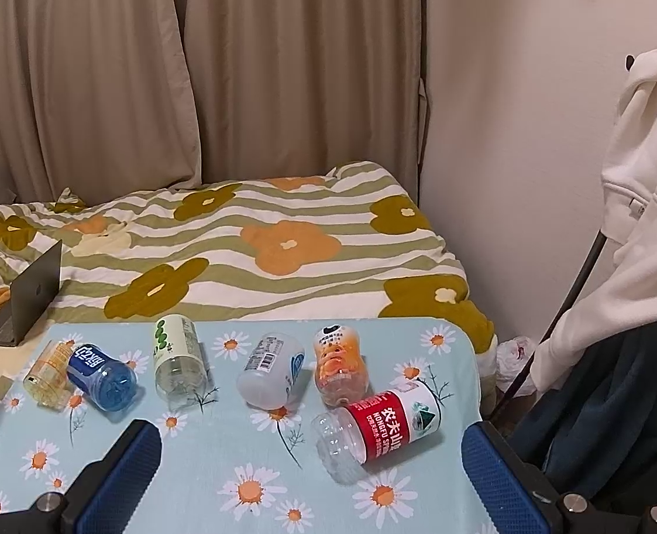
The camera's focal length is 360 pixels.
### State how much farther from the camera the surface at (510, 79) is than the red-label cup at (381, 432).
about 19.8 inches

### State how much farther from the camera the surface at (122, 230) is than the daisy cloth at (249, 533).
about 35.9 inches

### State how much farther from the camera the surface at (327, 228) is than the surface at (419, 447).
about 31.5 inches

### Need the camera-distance difference: the surface at (441, 182) minus the laptop at (30, 299).
about 24.9 inches

### Work out how far the surface at (440, 354) is from the camera's viewpoint.
about 18.4 inches

### What's the as-the-crow-flies distance from the daisy cloth at (249, 533) to the surface at (510, 79)?
about 44.2 inches

### Estimate depth: the surface at (212, 21).
about 46.8 inches

